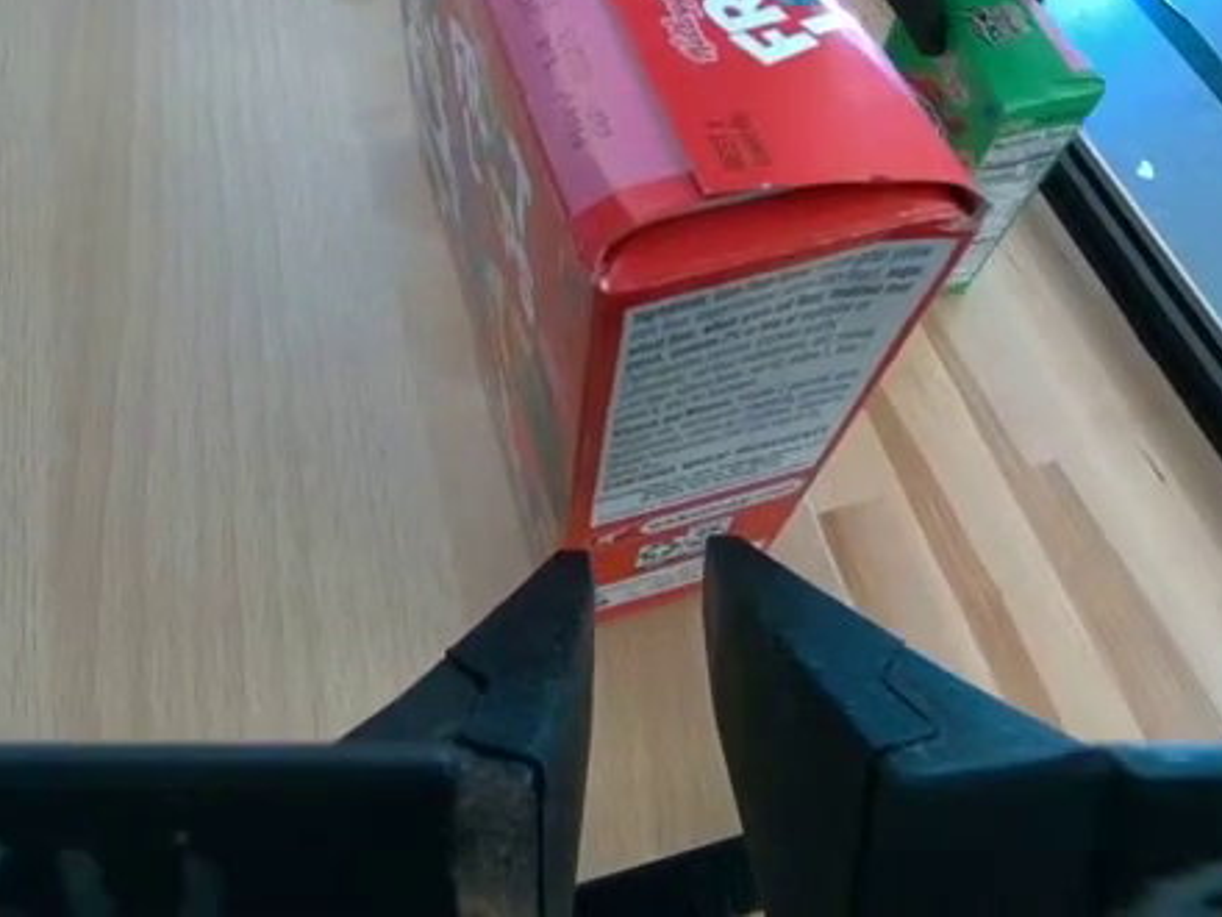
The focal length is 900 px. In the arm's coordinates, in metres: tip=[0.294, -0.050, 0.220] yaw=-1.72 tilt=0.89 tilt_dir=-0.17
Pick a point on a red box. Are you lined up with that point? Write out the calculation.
Red box: pixel (690, 195)
Going straight down, the gripper lands at: (609, 725)
Gap right in the picture ~ 0.000 m
Gap up in the picture ~ 0.020 m
Picture right, in the arm's axes = (cos(yaw), sin(yaw)) = (cos(-1.72), sin(-1.72)) = (-0.149, -0.989)
Picture up, in the arm's axes = (-sin(yaw), cos(yaw)) = (0.989, -0.149)
Move = gap right * picture right + gap up * picture up = 0.000 * (-0.149, -0.989) + 0.020 * (0.989, -0.149) = (0.020, -0.003) m
Goal = tip + move = (0.294, -0.050) + (0.020, -0.003) = (0.314, -0.053) m
Distance to move = sqrt(0.020**2 + (-0.003)**2) = 0.02022 m
Lined up (within 0.02 m)? 0.02022 >= 0.02, so no
